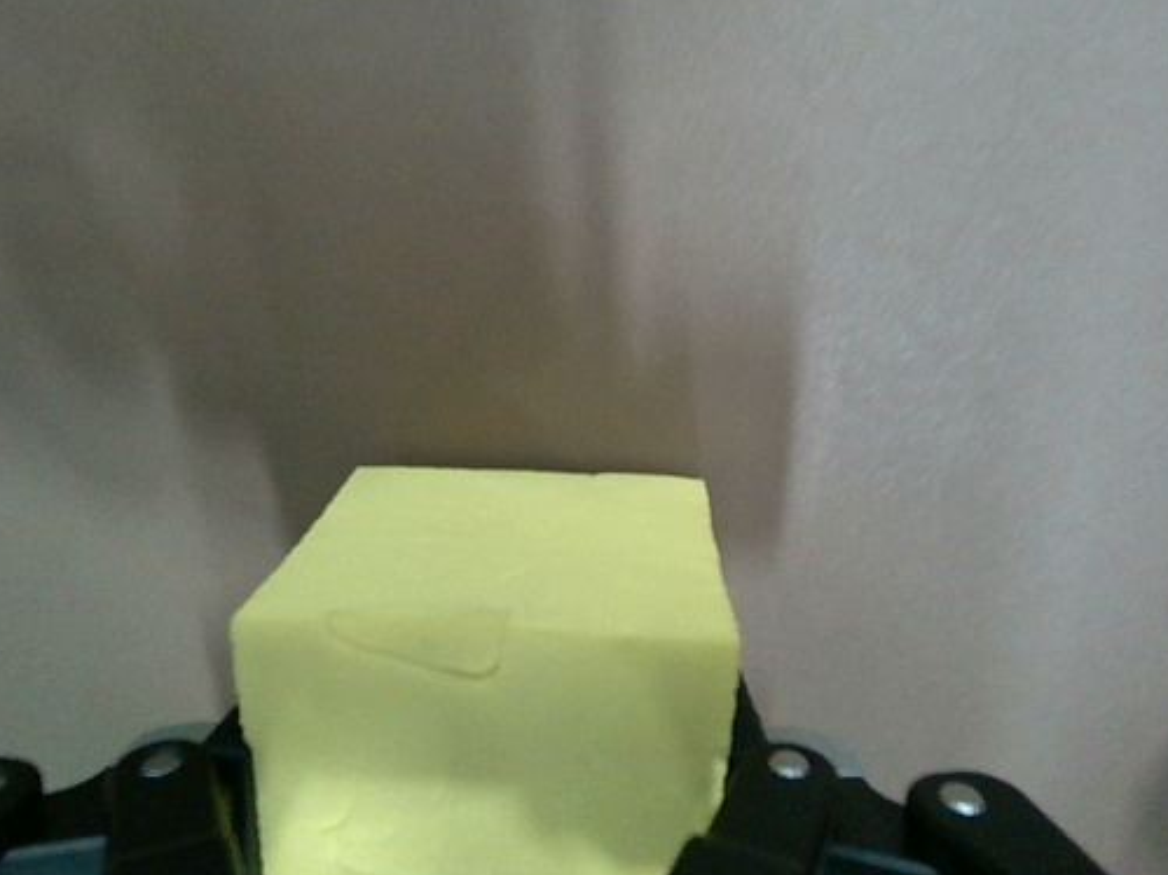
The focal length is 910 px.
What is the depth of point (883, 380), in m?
0.16
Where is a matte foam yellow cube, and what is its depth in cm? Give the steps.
Location: (485, 665)
Opposite edges: (239, 690), (733, 690)
Size in the image = 733 − 239 = 494 px
Physical size ≈ 6.0 cm
Distance = focal length × physical size ÷ size in the image = 910 × 6.0 ÷ 494 = 11.1 cm
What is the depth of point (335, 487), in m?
0.17
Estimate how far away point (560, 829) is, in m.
0.11
